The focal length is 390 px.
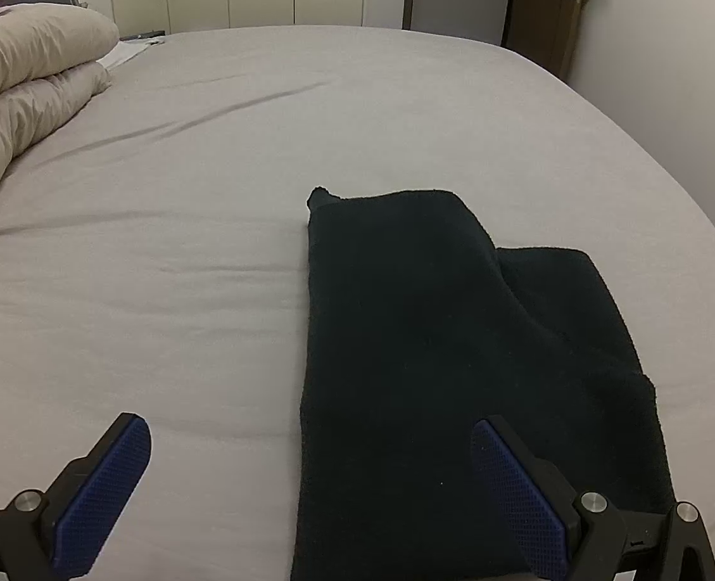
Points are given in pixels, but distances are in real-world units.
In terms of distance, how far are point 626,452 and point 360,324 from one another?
22.0 centimetres

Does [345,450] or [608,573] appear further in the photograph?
[345,450]

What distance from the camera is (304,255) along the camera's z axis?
1.123 ft

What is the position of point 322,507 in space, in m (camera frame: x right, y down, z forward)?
(-0.017, 0.116, 0.185)

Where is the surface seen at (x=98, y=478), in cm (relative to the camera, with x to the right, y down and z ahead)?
(-6.2, 4.4, 7.1)

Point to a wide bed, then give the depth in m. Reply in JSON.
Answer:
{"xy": [208, 164], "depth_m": 0.449}

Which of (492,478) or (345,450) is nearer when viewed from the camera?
(492,478)

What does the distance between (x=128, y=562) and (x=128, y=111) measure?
737mm

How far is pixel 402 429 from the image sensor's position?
22.2cm

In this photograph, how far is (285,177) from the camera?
0.435 meters

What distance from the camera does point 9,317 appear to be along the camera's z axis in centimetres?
26.1

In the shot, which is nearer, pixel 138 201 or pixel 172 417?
pixel 172 417

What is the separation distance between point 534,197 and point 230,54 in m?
0.883

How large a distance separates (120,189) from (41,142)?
36.5cm

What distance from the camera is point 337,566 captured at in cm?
16.3

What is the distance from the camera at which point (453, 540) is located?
0.177 meters

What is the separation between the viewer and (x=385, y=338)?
26.7cm

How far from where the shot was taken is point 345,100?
2.078 feet
